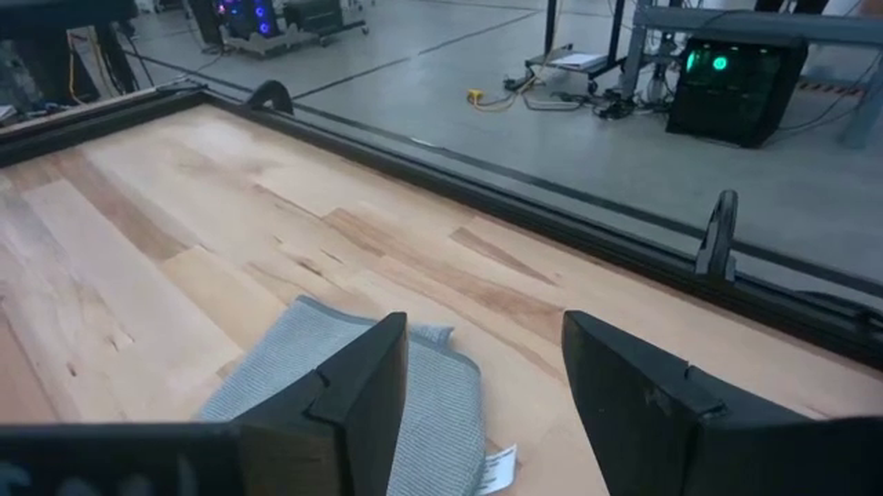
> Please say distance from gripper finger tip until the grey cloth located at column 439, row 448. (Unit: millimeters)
141
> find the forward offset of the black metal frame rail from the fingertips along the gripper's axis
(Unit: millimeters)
140
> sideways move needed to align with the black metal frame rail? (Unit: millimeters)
right by 222
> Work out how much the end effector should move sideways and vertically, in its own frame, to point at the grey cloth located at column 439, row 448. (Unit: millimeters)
left by 12; down by 116
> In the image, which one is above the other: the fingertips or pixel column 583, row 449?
the fingertips
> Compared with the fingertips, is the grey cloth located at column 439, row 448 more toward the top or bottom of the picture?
bottom
